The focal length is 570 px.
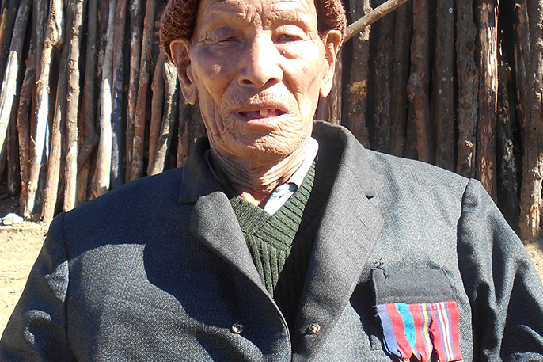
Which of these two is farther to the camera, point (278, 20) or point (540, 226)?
point (540, 226)

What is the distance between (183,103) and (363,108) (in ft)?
4.93

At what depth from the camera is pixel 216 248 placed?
129 cm

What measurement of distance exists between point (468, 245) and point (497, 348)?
243mm

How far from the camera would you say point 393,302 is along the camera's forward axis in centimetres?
130

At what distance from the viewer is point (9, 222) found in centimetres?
515

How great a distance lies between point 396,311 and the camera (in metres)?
1.29

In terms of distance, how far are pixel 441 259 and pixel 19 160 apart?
5179 millimetres

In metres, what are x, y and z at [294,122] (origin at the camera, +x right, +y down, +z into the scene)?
(0.06, -0.15, 1.43)

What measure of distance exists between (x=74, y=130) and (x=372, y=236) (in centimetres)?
427

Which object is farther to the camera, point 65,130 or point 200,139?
point 65,130

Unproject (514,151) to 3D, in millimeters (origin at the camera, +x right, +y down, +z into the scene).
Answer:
(1902, -230, 4496)

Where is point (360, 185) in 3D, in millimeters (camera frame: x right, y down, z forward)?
(225, 12, 1451)

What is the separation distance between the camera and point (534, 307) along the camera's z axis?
1319 millimetres

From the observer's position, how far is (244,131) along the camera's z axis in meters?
1.41

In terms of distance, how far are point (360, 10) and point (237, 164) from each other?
293 centimetres

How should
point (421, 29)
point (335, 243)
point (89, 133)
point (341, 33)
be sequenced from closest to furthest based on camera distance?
point (335, 243), point (341, 33), point (421, 29), point (89, 133)

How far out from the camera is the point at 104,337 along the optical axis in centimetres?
128

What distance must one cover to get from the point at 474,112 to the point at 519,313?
3.00m

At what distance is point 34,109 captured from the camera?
519cm

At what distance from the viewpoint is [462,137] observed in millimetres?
4107

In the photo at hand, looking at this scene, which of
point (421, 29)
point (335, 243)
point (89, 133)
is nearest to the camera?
point (335, 243)
